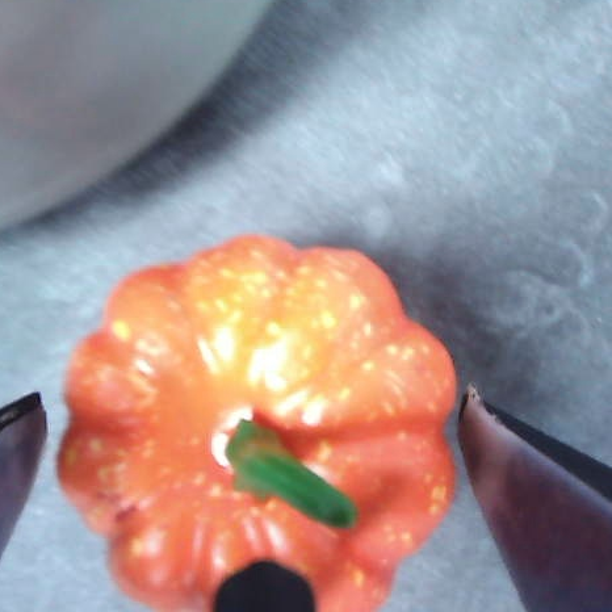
What distance separates the pumpkin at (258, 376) from the camera?
Around 10.5 cm

Please state the horizontal and vertical adjustment that aligns the gripper's axis with the pumpkin.
0.1 cm to the right and 2.1 cm up

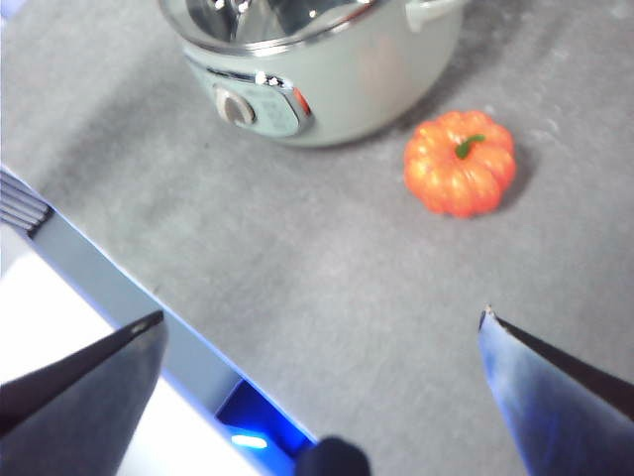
What distance separates the pumpkin from the camera?
Around 32.8 cm

Please state the horizontal and vertical adjustment that aligns the gripper's axis with the pumpkin.
10.0 cm to the right and 0.3 cm up

